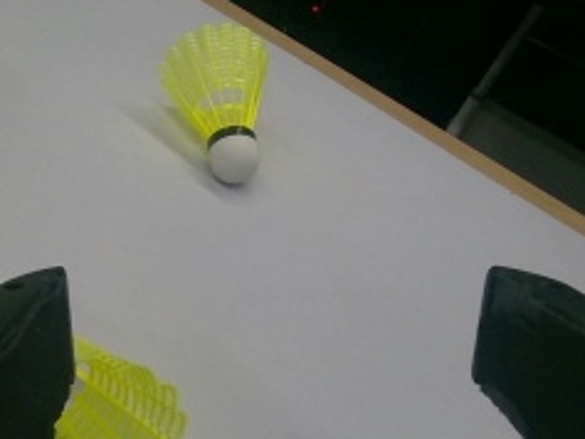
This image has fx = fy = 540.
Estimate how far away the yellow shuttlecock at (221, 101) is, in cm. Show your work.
Actual size ≈ 4.9 cm
Endpoints: (171, 96), (257, 105)
Apparent size = √((257 - 171)² + (105 - 96)²) = 86 px
Distance = focal length · actual size / apparent size = 540 · 4.9 / 86 = 30.8 cm
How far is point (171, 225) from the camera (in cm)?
24.9
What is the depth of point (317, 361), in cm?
21.7
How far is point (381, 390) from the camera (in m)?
0.217
